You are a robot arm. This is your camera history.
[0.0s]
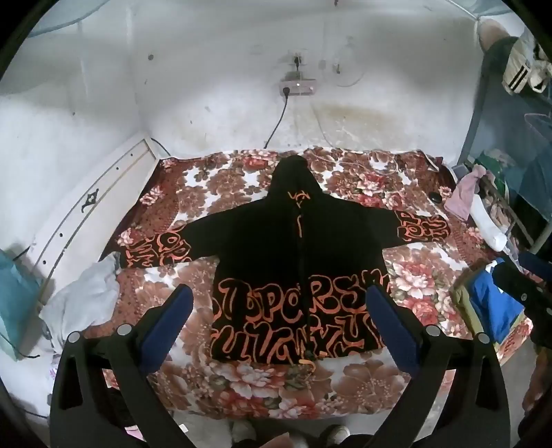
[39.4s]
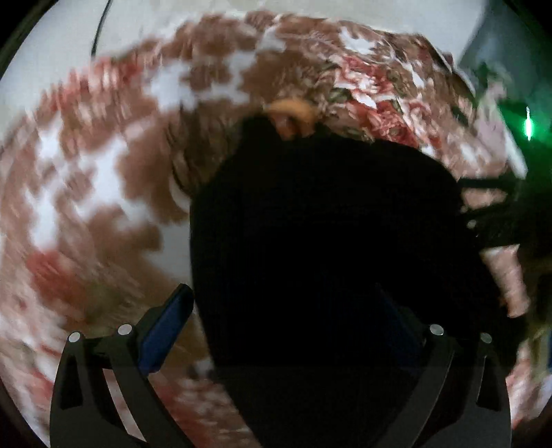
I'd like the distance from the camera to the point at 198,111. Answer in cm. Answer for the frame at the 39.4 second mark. The point at 198,111 sits about 25 cm away.
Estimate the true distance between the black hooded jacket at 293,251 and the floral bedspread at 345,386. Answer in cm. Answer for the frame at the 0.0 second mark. Estimated: 49 cm.
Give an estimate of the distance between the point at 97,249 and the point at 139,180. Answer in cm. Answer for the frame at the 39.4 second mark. Best guess: 9 cm.
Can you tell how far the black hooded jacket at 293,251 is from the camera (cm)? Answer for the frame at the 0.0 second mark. Somewhere near 76 cm.
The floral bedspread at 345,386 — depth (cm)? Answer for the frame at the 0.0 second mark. 42 cm.
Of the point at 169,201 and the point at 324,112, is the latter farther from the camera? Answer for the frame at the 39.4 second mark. Yes.
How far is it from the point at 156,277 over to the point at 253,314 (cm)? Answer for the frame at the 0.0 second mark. Close to 40 cm.
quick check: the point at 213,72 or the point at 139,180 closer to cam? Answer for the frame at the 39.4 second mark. The point at 139,180, by the look of it.
